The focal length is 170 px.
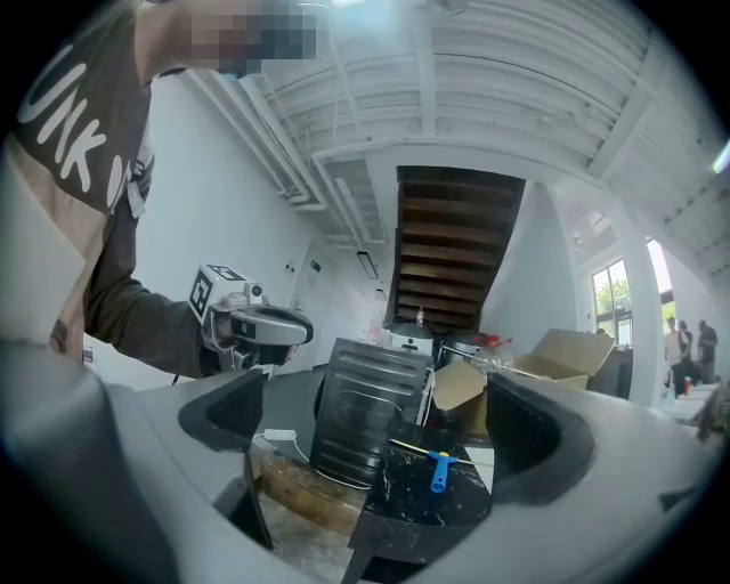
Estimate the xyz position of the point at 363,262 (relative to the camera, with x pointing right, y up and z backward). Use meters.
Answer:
(-0.089, 0.554, -3.423)

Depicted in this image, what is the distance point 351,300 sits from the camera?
167.33 inches

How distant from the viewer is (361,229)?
2448 millimetres

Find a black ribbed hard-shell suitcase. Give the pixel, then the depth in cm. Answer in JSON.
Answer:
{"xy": [358, 422], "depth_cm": 75.7}

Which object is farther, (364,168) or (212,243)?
(364,168)

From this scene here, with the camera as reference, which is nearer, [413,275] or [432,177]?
[432,177]

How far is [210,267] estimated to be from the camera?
0.203m

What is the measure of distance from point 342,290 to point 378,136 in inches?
113.89

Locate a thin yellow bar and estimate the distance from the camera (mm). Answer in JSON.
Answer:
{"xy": [413, 447], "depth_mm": 421}

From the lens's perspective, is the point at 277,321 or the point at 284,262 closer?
the point at 277,321

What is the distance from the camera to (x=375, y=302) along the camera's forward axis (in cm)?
514.5

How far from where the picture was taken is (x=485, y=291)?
200.5 centimetres

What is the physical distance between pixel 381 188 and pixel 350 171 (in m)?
0.430

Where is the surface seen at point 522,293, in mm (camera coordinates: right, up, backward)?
(1551, -33, -1375)

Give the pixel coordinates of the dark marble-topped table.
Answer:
(399, 507)

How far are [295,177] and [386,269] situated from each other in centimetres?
271.7

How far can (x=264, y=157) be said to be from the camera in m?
1.284

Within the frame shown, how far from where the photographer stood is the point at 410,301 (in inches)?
101.18

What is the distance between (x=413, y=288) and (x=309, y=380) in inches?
82.25

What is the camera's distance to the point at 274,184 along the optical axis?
165.2 cm
